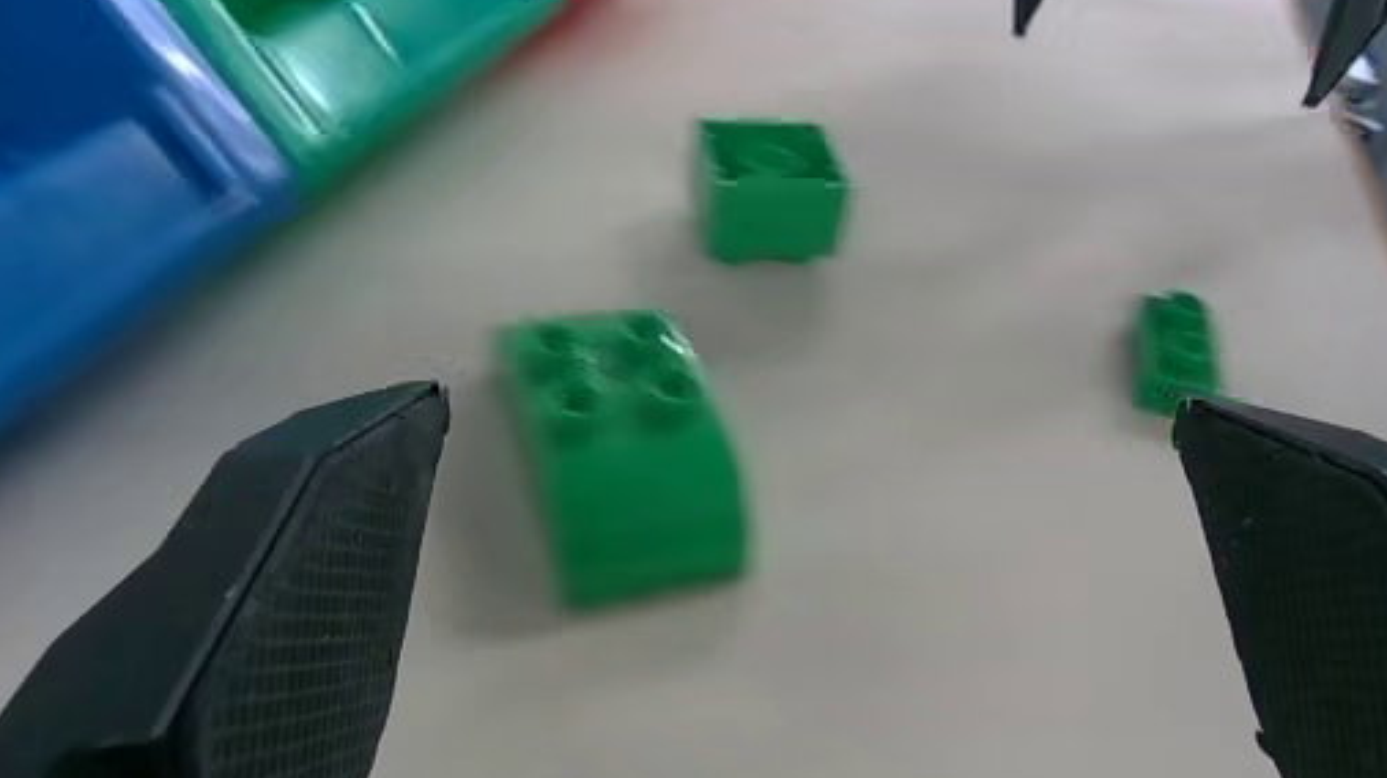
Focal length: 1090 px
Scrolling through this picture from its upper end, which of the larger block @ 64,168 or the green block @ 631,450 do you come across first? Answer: the larger block
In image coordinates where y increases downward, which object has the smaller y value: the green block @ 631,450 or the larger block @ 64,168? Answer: the larger block
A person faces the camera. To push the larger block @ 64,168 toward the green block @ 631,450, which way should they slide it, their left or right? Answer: left
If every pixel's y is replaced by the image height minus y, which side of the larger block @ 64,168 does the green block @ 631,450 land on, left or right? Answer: right
